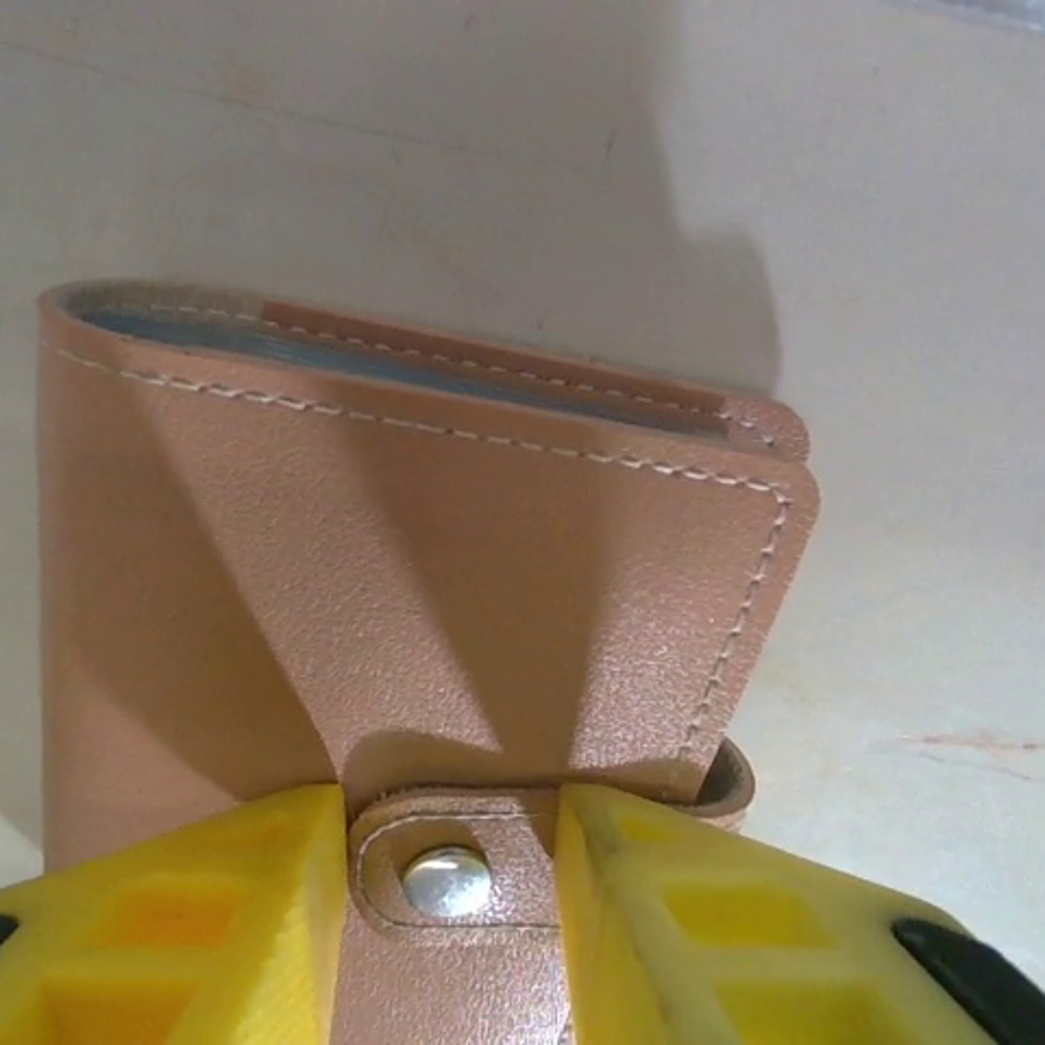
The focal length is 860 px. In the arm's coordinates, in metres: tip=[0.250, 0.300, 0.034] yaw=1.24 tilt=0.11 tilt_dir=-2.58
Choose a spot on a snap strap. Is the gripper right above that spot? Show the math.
Snap strap: at (445, 878)
Going straight down, the gripper lands at: (454, 828)
Offset right in the picture: about 0.000 m
Offset up in the picture: about -0.002 m
Picture right, in the arm's axes = (cos(yaw), sin(yaw)) = (cos(1.24), sin(1.24)) = (0.325, 0.946)
Picture up, in the arm's axes = (-sin(yaw), cos(yaw)) = (-0.946, 0.325)
Move = offset right * picture right + offset up * picture up = 0.000 * (0.325, 0.946) + (-0.002) * (-0.946, 0.325) = (0.002, -0.001) m
New position = tip + move = (0.250, 0.300) + (0.002, -0.001) = (0.252, 0.299) m
Distance to move = sqrt(0.002^2 + (-0.001)^2) = 0.002 m
Lined up (within 0.02 m)? 0.002 < 0.02, so yes
